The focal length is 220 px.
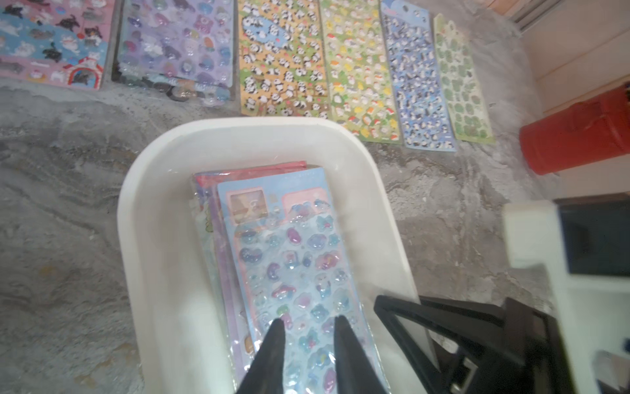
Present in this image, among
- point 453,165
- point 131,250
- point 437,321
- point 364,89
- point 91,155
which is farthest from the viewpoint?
point 453,165

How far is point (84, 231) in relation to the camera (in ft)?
0.49

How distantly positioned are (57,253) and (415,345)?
9.67 inches

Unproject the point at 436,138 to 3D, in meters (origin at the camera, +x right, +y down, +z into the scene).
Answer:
(0.173, -0.081, 0.302)

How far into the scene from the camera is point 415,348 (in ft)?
0.50

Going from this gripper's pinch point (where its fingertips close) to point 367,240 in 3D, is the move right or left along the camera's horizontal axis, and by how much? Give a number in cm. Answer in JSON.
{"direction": "right", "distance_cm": 4.8}

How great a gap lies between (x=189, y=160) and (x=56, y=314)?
120mm

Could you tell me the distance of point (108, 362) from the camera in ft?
0.46

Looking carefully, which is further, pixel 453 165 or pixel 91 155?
pixel 453 165

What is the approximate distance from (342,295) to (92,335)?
0.17 meters

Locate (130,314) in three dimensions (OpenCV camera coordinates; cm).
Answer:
(-12.2, 7.2, 15.0)

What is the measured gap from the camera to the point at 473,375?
11.8 centimetres

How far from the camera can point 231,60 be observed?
0.21 m

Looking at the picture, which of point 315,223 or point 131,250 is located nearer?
point 131,250

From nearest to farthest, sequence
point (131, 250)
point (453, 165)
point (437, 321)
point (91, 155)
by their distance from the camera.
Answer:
point (131, 250) → point (437, 321) → point (91, 155) → point (453, 165)

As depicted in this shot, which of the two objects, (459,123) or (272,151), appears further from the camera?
(459,123)

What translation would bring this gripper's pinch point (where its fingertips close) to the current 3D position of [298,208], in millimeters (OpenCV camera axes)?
(-10, -44, 85)

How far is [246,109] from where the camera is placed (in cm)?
20.9

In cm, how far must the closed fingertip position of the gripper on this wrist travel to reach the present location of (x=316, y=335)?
8.5

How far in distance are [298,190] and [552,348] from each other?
173 millimetres

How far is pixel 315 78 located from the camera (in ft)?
0.80

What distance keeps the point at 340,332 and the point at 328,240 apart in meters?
0.11

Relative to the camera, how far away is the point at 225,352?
16.6 cm

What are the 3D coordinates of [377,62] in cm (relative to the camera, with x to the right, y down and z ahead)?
(8.9, -16.9, 28.8)

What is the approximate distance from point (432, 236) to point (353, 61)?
224 mm

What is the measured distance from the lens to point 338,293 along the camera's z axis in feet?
0.59

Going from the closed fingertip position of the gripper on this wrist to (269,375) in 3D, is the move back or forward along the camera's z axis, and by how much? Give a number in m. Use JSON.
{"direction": "back", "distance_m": 0.031}
